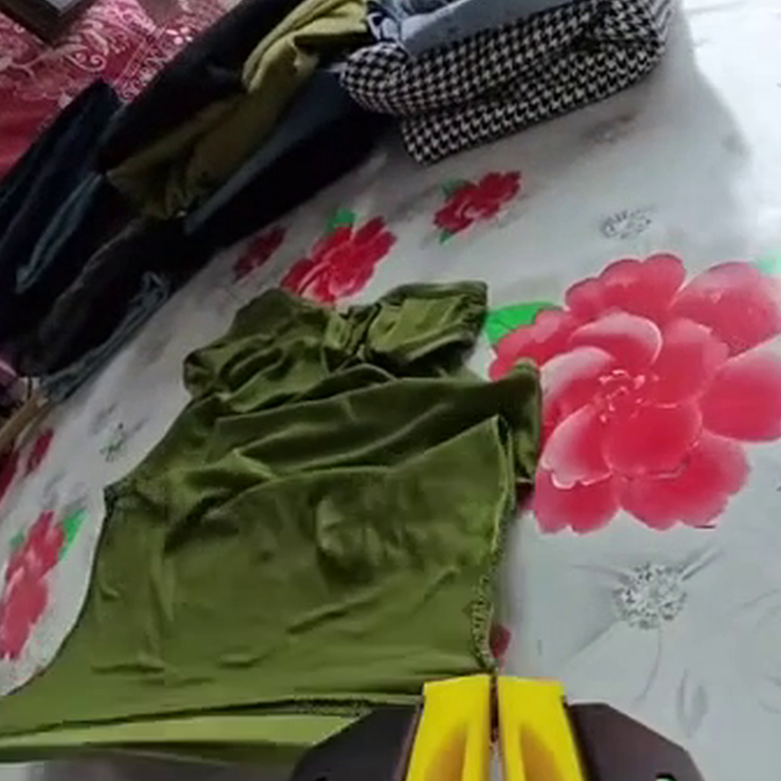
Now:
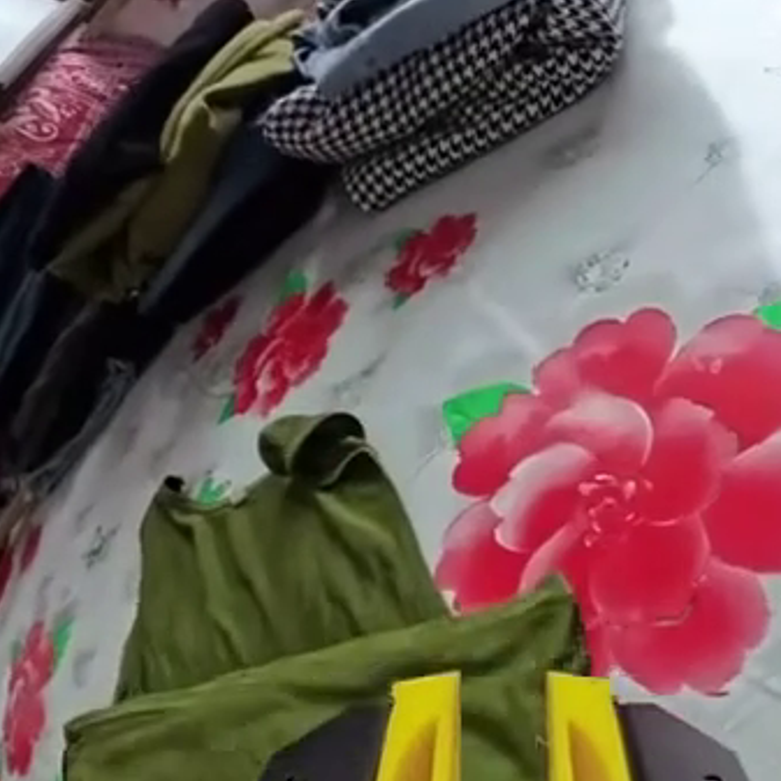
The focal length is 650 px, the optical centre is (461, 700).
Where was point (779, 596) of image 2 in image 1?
[756, 458]
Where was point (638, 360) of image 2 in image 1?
[653, 289]
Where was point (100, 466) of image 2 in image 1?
[125, 372]
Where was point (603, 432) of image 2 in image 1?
[621, 339]
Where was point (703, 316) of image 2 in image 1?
[707, 261]
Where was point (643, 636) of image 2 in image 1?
[645, 485]
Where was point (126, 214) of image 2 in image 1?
[197, 133]
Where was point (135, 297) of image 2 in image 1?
[182, 217]
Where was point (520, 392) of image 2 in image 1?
[552, 308]
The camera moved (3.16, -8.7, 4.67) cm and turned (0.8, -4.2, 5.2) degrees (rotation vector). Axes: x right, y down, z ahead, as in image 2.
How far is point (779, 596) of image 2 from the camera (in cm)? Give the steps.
In image 1: (756, 458)
Lens distortion: too large to triangulate
Depth by eye ≈ 22.7 cm
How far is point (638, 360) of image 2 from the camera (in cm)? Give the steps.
In image 1: (653, 289)
Lens distortion: too large to triangulate
Depth by eye ≈ 28.5 cm
